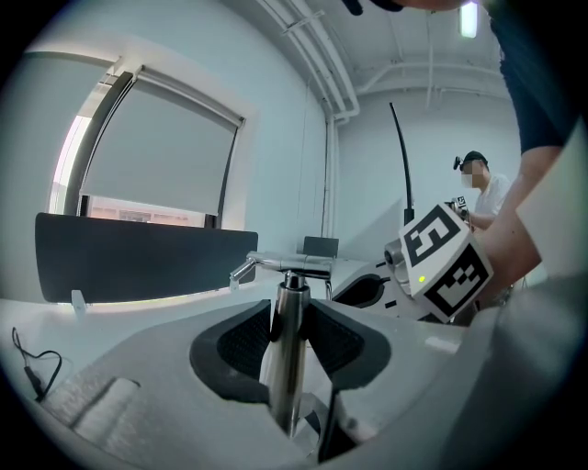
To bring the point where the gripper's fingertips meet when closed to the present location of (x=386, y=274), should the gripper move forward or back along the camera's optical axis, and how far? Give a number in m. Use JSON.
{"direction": "forward", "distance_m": 0.039}

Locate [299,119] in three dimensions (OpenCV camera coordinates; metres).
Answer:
(0.067, -1.061, 1.075)

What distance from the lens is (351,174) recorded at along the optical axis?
5.355 feet

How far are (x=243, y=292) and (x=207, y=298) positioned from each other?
0.154 meters

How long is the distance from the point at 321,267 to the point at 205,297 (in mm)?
535

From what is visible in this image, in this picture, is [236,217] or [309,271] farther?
[236,217]

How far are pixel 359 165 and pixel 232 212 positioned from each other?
165.7 centimetres

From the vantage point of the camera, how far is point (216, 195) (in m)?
0.738

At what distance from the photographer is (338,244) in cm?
167.6

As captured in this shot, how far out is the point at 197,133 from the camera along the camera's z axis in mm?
572

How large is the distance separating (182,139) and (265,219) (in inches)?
25.03

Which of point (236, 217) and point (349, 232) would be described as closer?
point (236, 217)

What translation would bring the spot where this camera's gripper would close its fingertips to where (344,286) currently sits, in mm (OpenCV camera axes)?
(68, 25, 79)

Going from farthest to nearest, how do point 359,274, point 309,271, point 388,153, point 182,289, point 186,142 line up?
point 388,153
point 186,142
point 182,289
point 359,274
point 309,271

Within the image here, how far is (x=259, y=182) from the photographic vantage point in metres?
0.744

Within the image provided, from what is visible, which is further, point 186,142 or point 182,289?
point 186,142

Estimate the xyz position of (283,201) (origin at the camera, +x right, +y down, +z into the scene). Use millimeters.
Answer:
(-64, -222, 938)

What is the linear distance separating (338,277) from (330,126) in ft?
6.240

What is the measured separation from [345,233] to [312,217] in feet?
1.857

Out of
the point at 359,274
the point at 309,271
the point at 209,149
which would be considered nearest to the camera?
the point at 309,271

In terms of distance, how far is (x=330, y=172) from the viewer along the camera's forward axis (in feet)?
5.132

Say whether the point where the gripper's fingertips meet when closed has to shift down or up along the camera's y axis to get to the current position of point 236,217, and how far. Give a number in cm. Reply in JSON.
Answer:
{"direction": "up", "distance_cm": 14.1}

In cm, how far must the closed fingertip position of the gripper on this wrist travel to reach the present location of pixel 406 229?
12.8

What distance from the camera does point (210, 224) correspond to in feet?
2.544

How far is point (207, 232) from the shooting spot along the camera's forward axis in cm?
44.6

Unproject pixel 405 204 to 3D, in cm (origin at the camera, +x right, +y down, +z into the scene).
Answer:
(131.3, -34.2, 133.7)

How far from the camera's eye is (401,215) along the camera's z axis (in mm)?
1355
